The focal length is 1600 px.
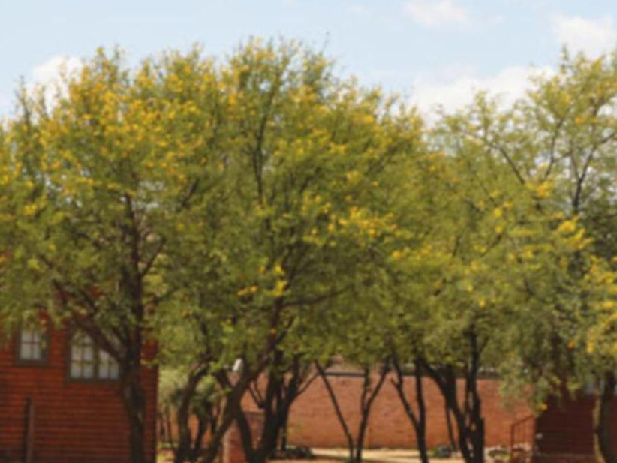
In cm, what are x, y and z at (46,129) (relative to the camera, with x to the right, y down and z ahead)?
(-385, -150, 2347)

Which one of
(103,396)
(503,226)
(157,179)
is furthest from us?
(103,396)

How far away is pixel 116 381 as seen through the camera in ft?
112

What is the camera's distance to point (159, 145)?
22.8m

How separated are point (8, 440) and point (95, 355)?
8.51ft

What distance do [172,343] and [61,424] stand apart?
28.5 feet

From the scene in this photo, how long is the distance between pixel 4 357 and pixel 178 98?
1018 centimetres

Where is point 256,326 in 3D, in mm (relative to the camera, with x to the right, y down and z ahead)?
(-789, 1429, 24240)

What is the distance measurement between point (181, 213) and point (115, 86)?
95.7 inches

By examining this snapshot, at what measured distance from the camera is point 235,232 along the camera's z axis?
2404 centimetres

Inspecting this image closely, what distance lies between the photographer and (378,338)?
2860 centimetres

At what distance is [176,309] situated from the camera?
24110 mm

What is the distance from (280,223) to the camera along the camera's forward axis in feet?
78.0

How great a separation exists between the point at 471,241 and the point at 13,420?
10423mm

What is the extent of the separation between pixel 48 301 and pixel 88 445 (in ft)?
35.4

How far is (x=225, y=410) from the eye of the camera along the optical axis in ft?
85.9

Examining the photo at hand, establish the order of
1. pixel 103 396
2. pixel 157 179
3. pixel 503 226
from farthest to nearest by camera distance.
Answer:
pixel 103 396, pixel 503 226, pixel 157 179

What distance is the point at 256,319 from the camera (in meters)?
24.2

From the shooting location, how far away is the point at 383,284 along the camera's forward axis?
24.6 metres

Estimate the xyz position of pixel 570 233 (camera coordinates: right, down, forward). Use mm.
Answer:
(4443, 36, 27332)

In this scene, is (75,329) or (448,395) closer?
(75,329)

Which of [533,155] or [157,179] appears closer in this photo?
[157,179]

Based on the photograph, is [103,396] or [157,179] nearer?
[157,179]
